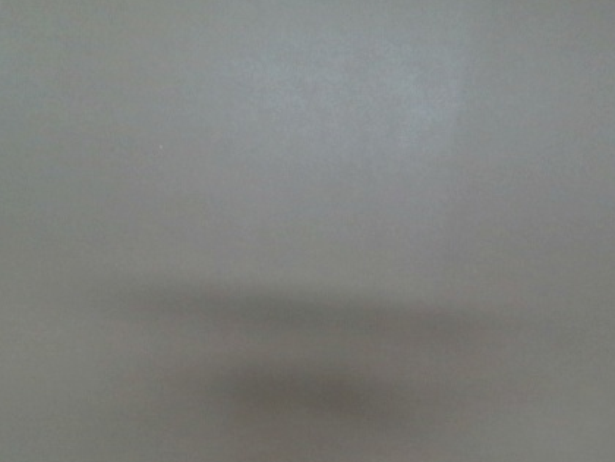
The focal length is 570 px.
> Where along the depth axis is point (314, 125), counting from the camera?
53.5 cm
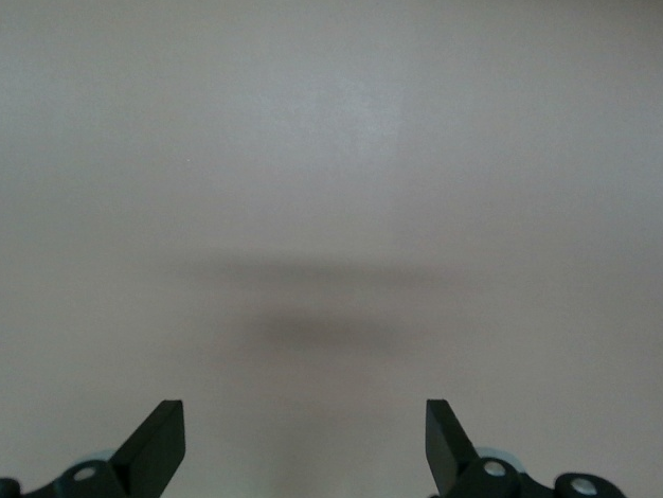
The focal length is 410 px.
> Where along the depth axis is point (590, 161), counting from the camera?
53.0 cm
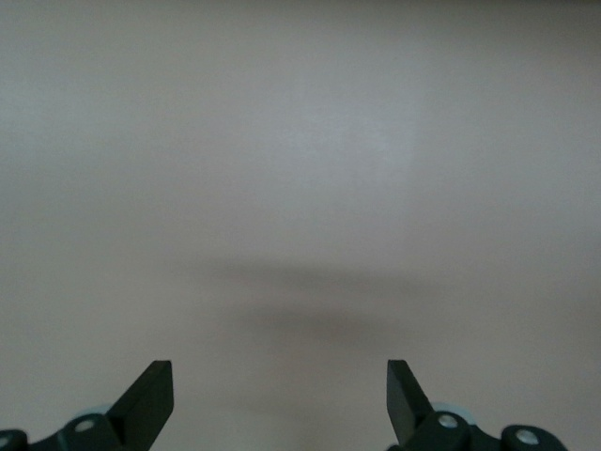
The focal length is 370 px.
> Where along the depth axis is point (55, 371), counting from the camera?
63.3 cm
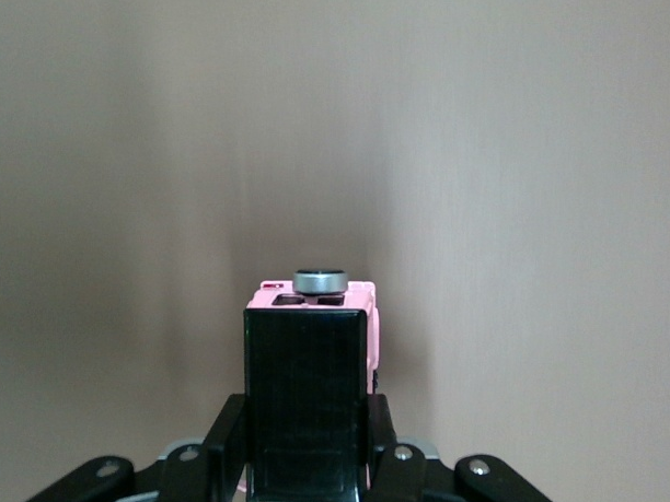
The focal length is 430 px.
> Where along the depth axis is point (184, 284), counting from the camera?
19.0 cm
